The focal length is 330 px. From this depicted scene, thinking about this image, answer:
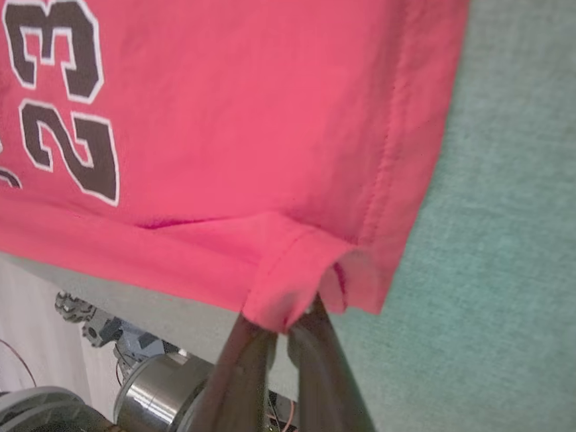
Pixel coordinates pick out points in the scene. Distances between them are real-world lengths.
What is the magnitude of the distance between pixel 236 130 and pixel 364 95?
0.049 metres

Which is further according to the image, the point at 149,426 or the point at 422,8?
the point at 149,426

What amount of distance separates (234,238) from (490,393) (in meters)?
0.128

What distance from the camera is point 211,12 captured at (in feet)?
0.394

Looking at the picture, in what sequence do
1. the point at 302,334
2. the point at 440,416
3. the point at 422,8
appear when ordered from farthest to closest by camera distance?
the point at 440,416
the point at 422,8
the point at 302,334

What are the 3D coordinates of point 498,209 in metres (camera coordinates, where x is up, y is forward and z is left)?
(0.002, 0.109, -0.069)

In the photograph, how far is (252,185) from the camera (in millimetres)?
134

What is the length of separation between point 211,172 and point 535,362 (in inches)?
5.83

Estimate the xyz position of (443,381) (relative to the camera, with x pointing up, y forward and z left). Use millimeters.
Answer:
(-74, 141, -70)

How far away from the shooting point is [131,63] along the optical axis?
13.8 centimetres

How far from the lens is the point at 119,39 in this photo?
0.136m

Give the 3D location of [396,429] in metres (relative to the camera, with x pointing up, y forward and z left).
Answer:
(-0.114, 0.166, -0.058)

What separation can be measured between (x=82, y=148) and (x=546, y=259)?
8.03 inches

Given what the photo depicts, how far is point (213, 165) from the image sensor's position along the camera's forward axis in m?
0.138

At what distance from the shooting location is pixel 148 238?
0.154 meters

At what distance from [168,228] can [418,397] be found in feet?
0.476

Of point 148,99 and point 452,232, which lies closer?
point 452,232

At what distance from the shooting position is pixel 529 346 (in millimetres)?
119

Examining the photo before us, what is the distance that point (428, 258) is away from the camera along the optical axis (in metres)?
0.123

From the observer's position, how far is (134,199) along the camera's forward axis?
16.2cm

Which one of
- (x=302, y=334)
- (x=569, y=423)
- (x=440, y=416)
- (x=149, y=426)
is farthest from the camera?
(x=149, y=426)

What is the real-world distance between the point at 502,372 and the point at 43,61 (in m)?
0.248

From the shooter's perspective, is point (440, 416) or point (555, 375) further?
point (440, 416)
